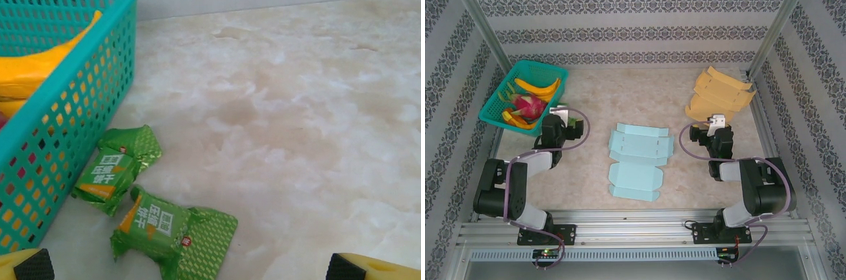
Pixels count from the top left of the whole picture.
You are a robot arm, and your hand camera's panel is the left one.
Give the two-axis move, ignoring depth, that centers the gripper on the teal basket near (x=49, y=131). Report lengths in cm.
left 8.8 and up 1.2
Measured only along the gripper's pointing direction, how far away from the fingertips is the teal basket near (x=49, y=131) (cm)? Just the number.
9.6
